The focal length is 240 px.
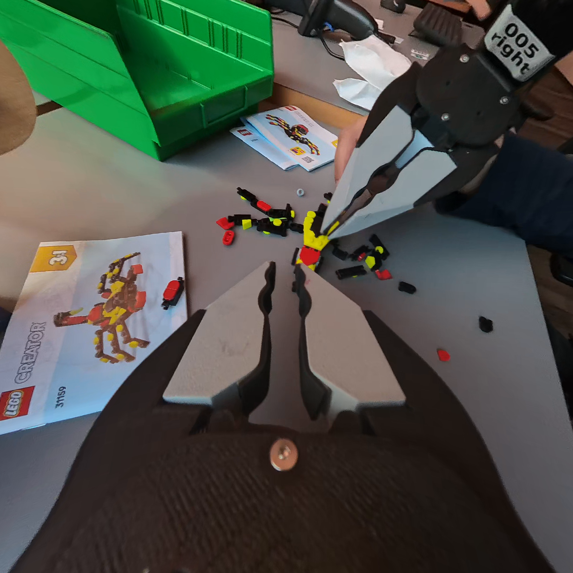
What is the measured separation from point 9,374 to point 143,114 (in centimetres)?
22.5

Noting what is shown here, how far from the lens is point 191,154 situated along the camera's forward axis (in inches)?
11.13

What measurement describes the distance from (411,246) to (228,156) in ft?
0.78

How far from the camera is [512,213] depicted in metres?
0.28

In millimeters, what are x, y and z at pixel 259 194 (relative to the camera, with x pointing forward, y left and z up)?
(264, 30, 101)

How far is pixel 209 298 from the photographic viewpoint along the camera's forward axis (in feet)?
0.62

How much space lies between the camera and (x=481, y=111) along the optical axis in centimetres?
16.7

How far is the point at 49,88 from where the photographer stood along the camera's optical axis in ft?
0.91

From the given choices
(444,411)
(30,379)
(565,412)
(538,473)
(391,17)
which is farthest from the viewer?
(391,17)

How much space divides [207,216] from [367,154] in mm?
151

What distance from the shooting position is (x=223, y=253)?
21.4 cm

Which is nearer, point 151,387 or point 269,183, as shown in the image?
point 151,387

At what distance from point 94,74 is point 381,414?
0.33m

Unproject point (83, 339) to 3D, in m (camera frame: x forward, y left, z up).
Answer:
(0.154, 0.130, -0.034)

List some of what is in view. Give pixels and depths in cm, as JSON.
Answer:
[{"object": "brick model", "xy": [313, 245], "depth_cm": 21.3}]

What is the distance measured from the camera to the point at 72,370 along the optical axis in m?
0.14

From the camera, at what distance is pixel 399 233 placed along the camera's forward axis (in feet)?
0.88

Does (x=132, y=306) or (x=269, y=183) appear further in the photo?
(x=269, y=183)
